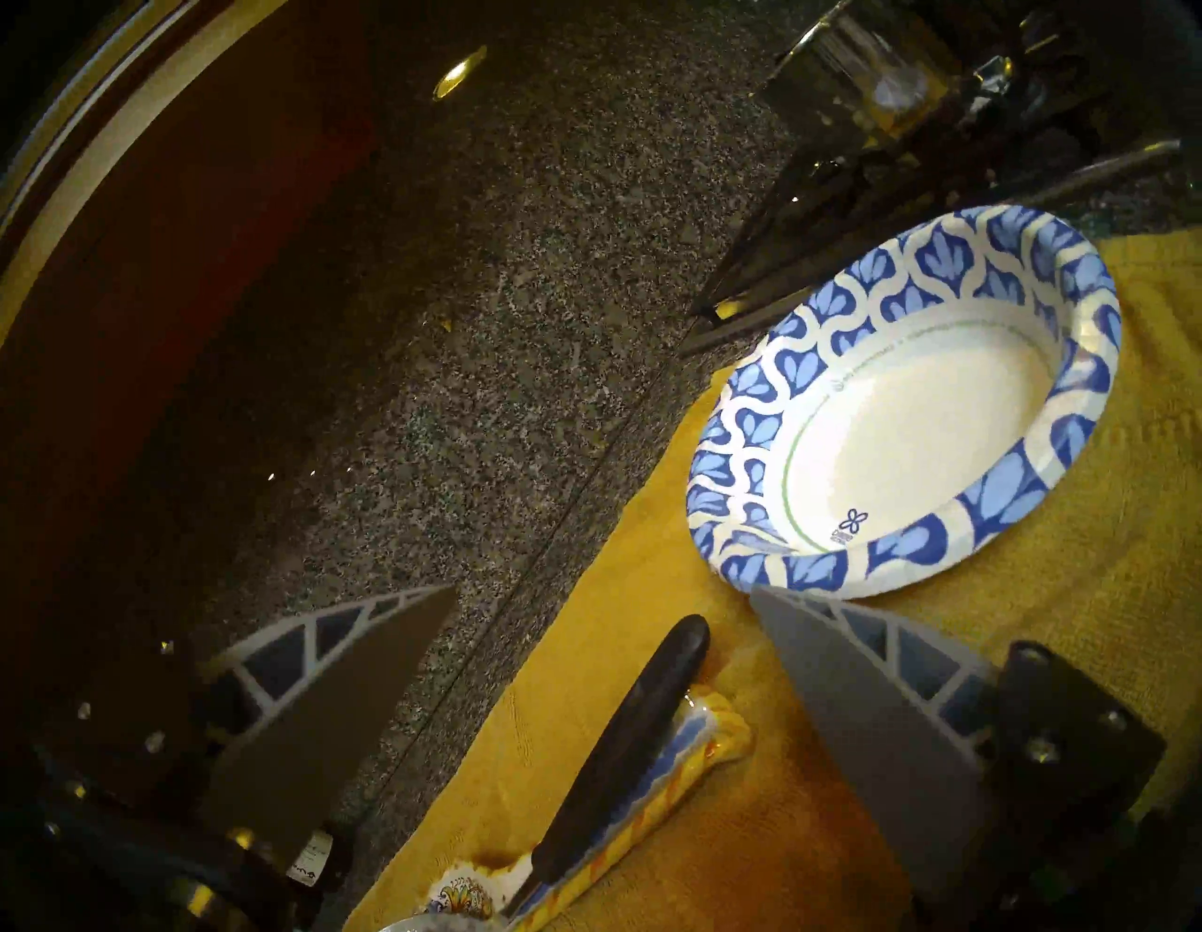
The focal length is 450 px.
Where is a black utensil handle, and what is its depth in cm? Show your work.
Location: (623, 752)
Endpoints: (600, 737), (649, 765)
Size in pixels = sqrt((649 - 600)**2 + (765 - 737)**2) = 56 px
Physical size ~ 2.0 cm
Depth = focal length * physical size / size in pixels = 450 * 2.0 / 56 = 16.1 cm
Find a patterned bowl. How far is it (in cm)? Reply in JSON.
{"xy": [903, 419], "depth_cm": 18.5}
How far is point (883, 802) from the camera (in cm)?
6.3
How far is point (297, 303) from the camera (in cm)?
47.8
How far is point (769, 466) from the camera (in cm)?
23.4
